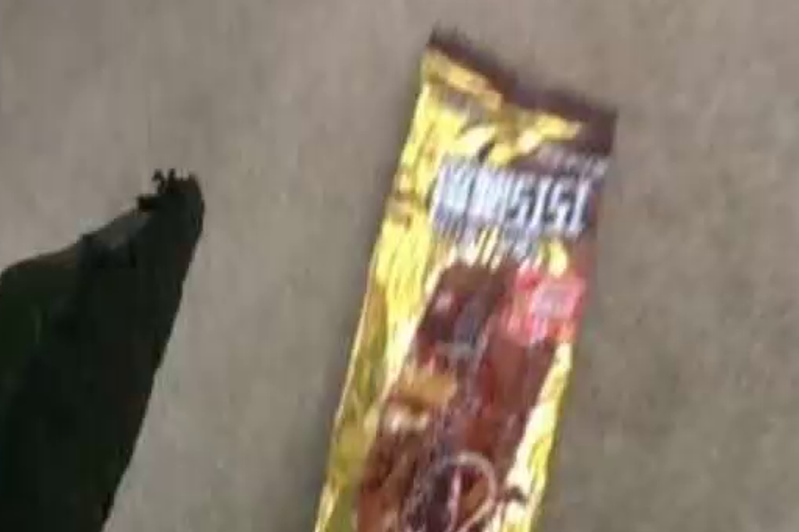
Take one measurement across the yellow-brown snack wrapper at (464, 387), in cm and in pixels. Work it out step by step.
Actual span ≈ 7.0 cm
Opposite edges: (348, 361), (561, 410)
Span in the image = √((561 − 348)² + (410 − 361)²) = 219 px
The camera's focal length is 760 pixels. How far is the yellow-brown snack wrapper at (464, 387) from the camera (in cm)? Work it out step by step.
Distance from the camera = focal length × actual span / span in the image = 760 × 7.0 / 219 = 24.3 cm
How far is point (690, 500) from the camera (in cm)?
25.1
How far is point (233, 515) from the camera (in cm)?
23.6
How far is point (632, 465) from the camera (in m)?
0.25
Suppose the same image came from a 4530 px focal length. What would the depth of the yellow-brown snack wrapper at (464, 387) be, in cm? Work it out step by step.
Distance from the camera = focal length × actual span / span in the image = 4530 × 7.0 / 219 = 144.8 cm
